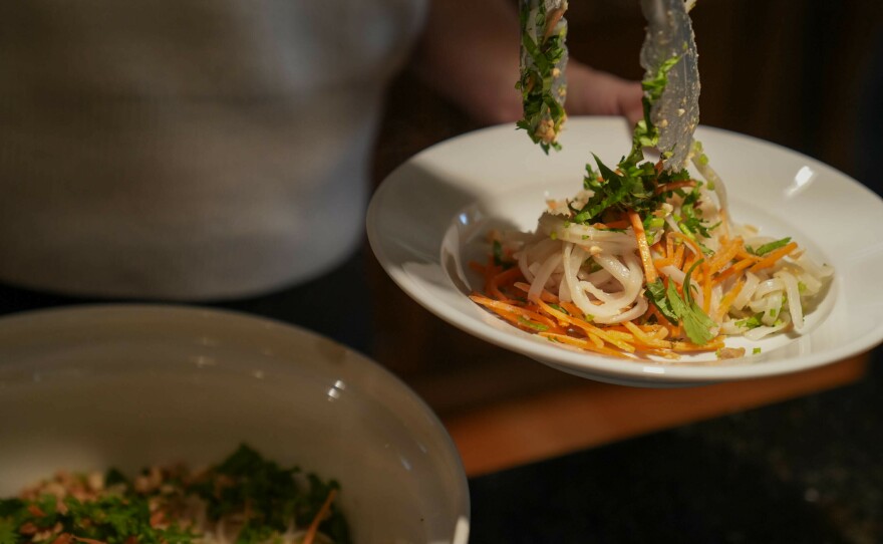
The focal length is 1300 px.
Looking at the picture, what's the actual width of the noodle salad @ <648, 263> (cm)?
Just about 17.2 cm.
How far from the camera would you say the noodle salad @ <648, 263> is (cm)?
It's roughly 60.7 cm from the lens.
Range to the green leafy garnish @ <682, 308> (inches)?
The green leafy garnish @ <682, 308> sits about 23.5 in away.
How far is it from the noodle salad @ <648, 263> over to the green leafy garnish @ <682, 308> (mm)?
About 27 mm, straight-line.
